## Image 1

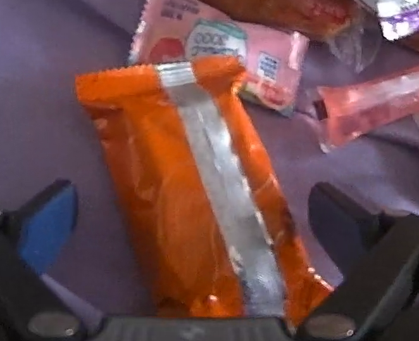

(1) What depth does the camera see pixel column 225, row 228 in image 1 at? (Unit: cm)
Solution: 14.6 cm.
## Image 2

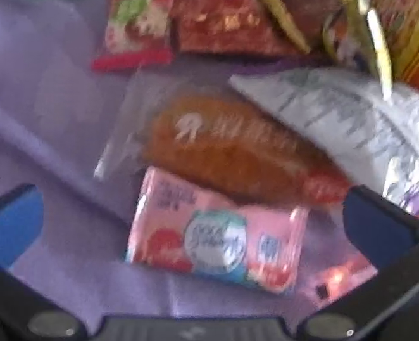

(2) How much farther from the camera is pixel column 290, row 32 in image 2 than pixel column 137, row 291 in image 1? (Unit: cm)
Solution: 9.5 cm.
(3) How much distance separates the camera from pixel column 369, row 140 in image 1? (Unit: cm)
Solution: 20.9 cm.
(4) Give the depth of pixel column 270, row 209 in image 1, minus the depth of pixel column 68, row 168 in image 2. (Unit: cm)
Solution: -5.5 cm.
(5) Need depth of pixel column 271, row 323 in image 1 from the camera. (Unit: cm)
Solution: 6.8 cm.
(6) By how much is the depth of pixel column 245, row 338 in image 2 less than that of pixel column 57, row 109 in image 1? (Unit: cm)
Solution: 12.8 cm.
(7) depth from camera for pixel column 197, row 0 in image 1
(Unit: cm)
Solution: 20.6 cm.
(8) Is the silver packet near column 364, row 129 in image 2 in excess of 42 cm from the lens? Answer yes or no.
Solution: No.
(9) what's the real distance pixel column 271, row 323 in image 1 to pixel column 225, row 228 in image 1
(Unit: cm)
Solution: 7.8 cm.
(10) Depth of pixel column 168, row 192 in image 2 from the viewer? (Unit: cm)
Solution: 20.5 cm.
